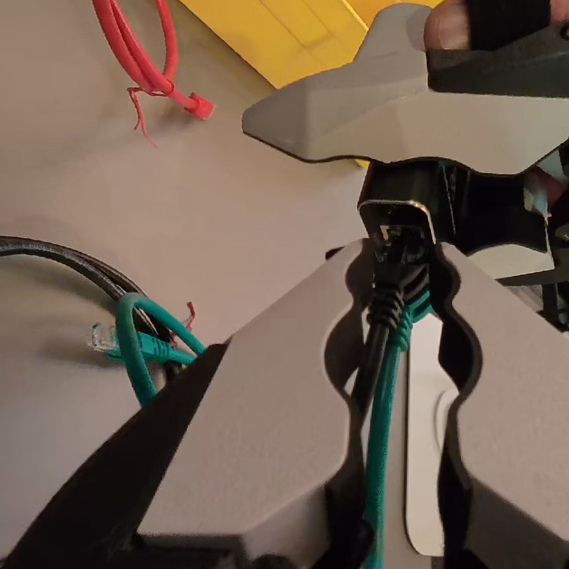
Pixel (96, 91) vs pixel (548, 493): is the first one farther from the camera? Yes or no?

Yes

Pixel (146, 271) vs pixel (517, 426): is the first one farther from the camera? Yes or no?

Yes

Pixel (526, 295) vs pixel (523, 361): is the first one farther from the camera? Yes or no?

Yes

